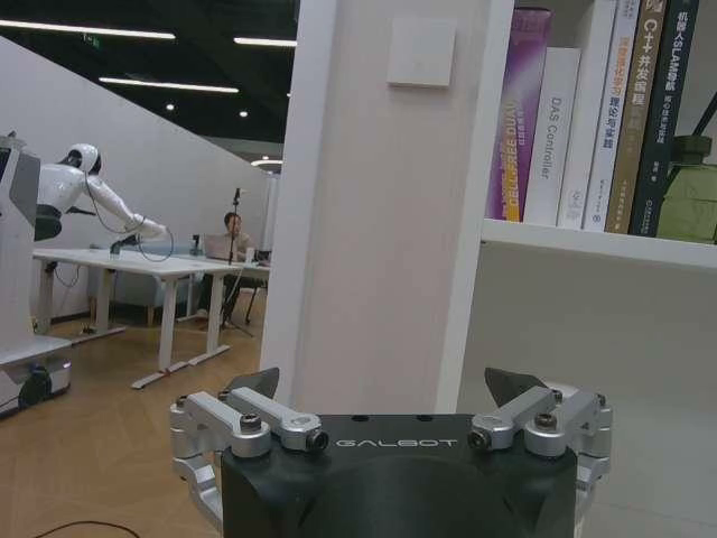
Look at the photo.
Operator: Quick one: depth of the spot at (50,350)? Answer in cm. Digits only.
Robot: 229.3
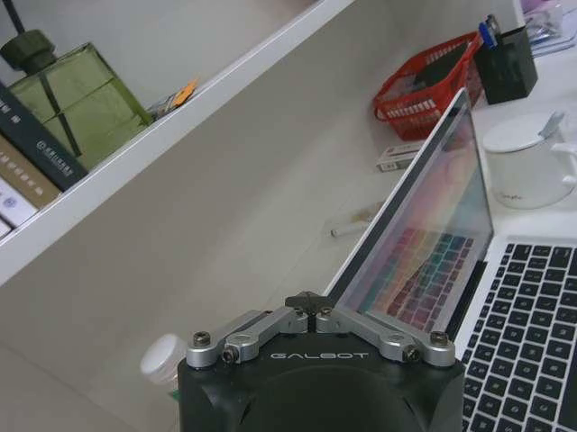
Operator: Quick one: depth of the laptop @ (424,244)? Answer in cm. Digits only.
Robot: 32.0
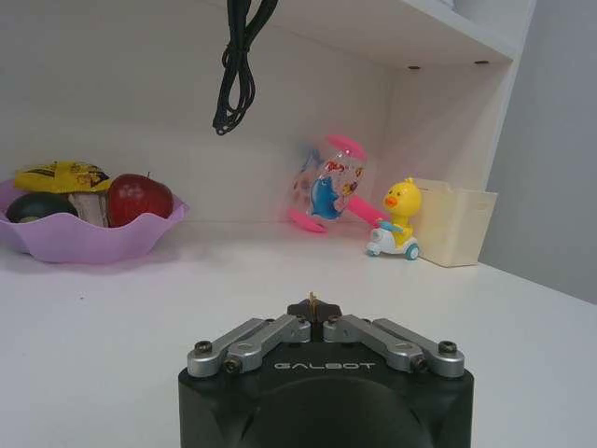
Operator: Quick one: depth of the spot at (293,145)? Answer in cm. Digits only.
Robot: 67.8
